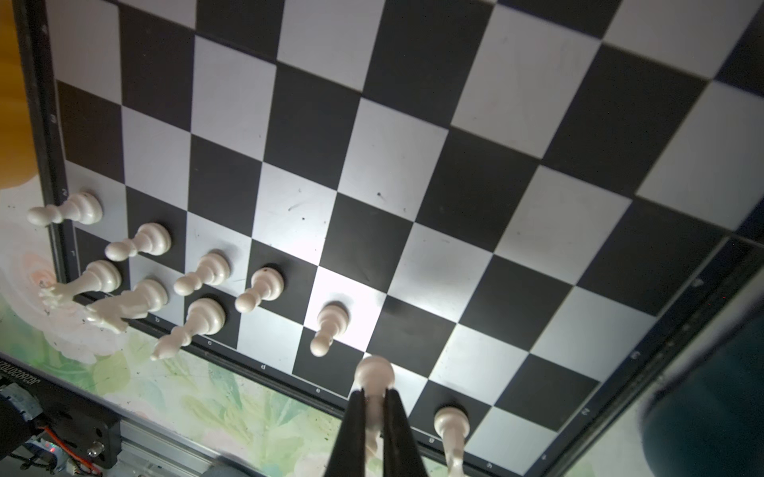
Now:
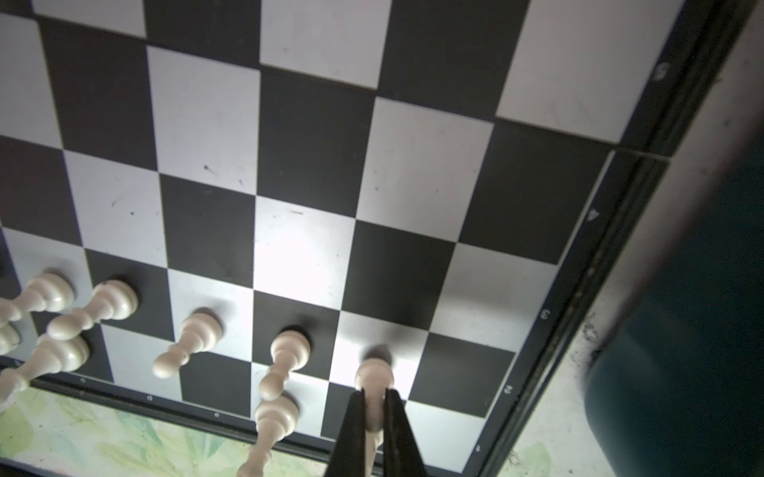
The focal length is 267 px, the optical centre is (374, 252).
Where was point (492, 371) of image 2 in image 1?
[574, 394]
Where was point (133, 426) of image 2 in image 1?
[220, 387]
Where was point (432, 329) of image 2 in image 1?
[533, 351]
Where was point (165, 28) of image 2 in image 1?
[378, 88]
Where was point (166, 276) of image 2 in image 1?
[315, 271]
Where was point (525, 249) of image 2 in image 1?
[632, 300]
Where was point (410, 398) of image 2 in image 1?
[495, 405]
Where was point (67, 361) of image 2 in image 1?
[213, 326]
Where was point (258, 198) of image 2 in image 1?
[415, 224]
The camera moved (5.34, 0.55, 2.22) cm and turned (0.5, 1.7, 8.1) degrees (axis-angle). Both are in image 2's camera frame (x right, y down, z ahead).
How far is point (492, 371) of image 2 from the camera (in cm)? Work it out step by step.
Match in image 1: (574, 394)
Lens distortion: small, but non-square pixels can throw off triangulation
Depth ≈ 10.9 cm
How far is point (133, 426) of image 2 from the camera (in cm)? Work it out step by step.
Match in image 1: (220, 387)
Lens distortion: small, but non-square pixels can throw off triangulation
Depth ≈ 18.0 cm
